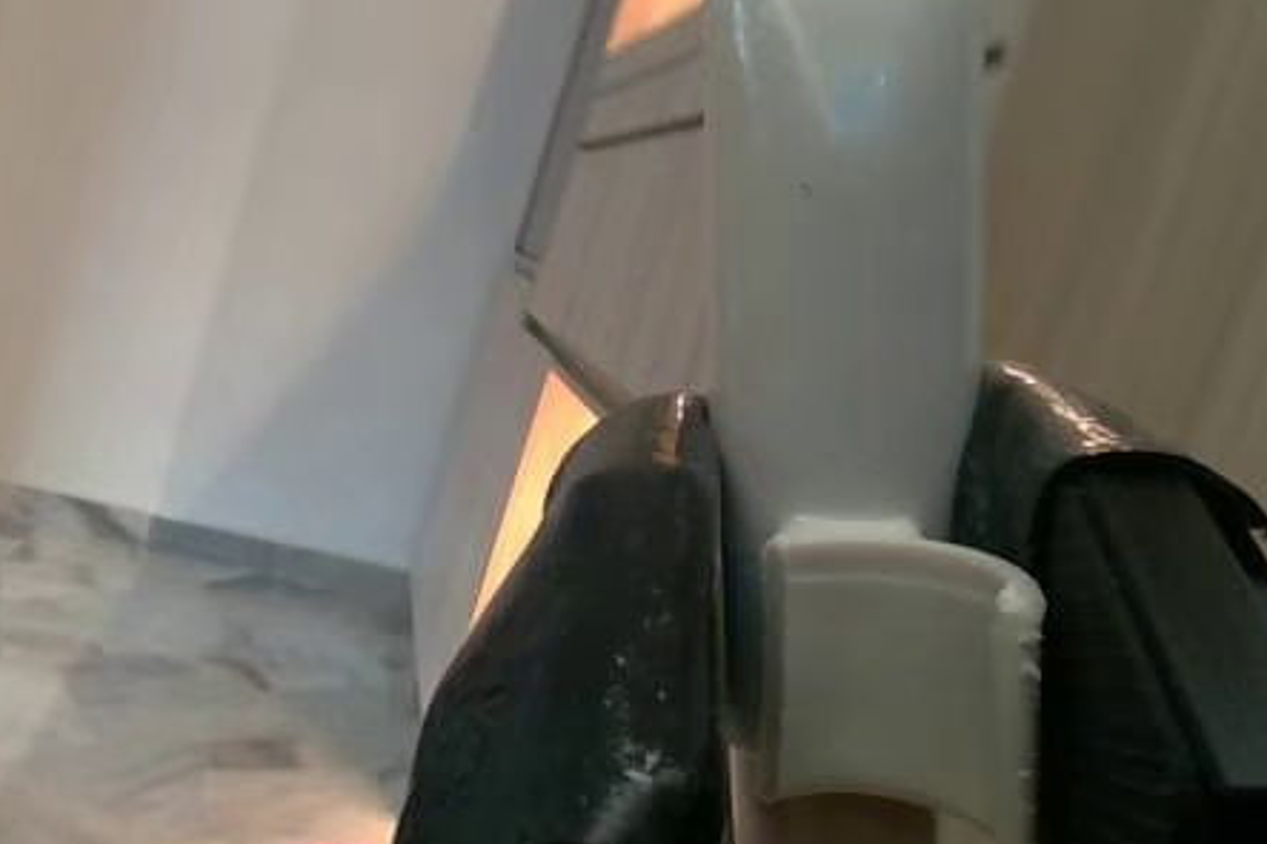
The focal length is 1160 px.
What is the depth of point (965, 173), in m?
0.084
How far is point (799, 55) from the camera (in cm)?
8.0
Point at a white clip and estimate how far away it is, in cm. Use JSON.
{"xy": [902, 636], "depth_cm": 7.4}
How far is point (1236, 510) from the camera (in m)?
0.077
